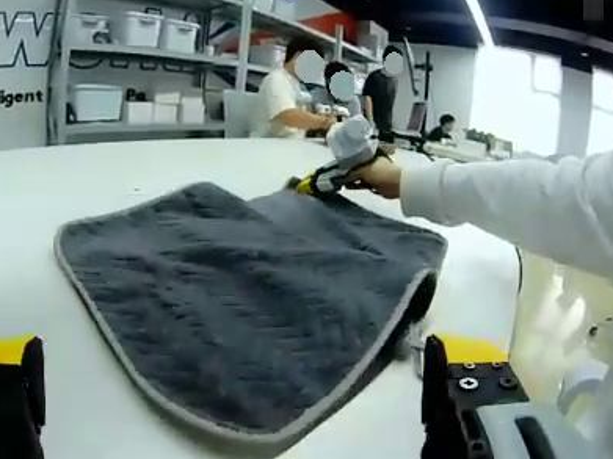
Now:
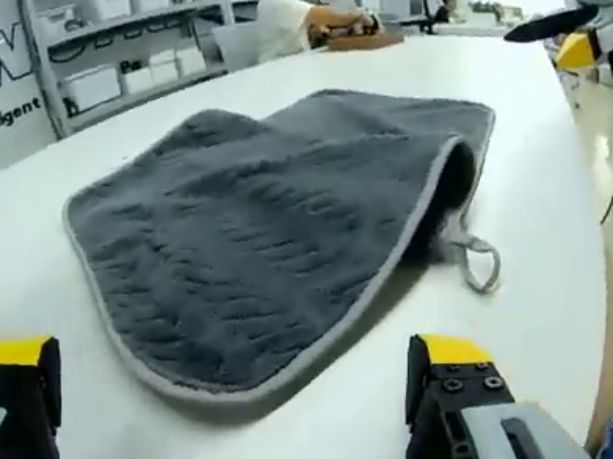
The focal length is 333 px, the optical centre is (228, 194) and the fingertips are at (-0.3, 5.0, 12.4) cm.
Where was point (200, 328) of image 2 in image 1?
[218, 384]
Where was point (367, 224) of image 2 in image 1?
[352, 323]
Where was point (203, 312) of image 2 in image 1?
[217, 370]
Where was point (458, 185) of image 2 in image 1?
[420, 305]
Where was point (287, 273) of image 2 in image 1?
[286, 350]
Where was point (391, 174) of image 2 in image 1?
[369, 286]
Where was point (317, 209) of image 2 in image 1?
[312, 304]
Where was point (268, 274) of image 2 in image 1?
[270, 348]
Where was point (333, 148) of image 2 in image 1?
[322, 254]
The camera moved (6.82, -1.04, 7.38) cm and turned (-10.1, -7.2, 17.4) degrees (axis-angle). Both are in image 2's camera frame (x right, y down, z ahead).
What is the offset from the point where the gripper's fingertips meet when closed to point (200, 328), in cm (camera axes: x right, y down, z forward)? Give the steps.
Same point in image 1: (218, 384)
Lens distortion: noticeable, but triangulation still works here
With the camera's turn undone = (218, 384) rotated by (10.1, 7.2, -17.4) degrees = (304, 304)
Parallax in x = 304 − 200 = 104 px
Pixels from centre = 304 − 228 = 76 px
Depth = (focal length × move right − pixels from centre × move ahead) ÷ parallax = (333 × 6.82 − 76 × 7.38) ÷ 104 = (2271.06 − 560.88) ÷ 104 = 1710.18 ÷ 104 = 16.4 cm
Right of the camera ≈ -1.4 cm
Down from the camera ≈ 7.0 cm
Offset = (right, down, depth) − fingertips = (-1.4, 7.0, 16.4) − (-0.3, 5.0, 12.4) = (-1.1, 2.0, 4.0) cm
Would the fingertips close on that exact spot? no
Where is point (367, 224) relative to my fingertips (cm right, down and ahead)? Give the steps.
Same point in image 1: (352, 323)
Lens distortion: too large to triangulate
Depth ≈ 17.7 cm
Right of the camera ≈ 7.9 cm
Down from the camera ≈ 1.7 cm
Offset = (right, down, depth) − fingertips = (7.9, 1.7, 17.7) − (-0.3, 5.0, 12.4) = (8.2, -3.3, 5.3) cm
Would the fingertips close on that exact spot? no
